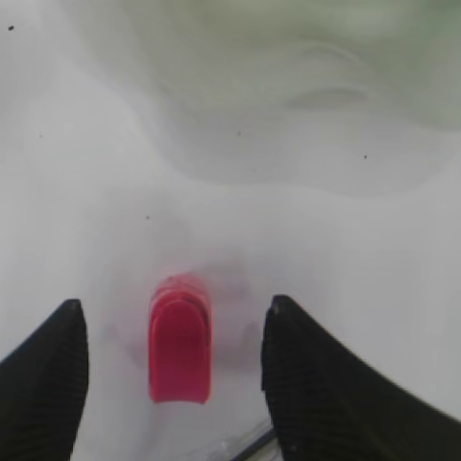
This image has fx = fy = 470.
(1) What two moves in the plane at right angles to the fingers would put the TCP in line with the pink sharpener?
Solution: 3 mm right, then 22 mm down
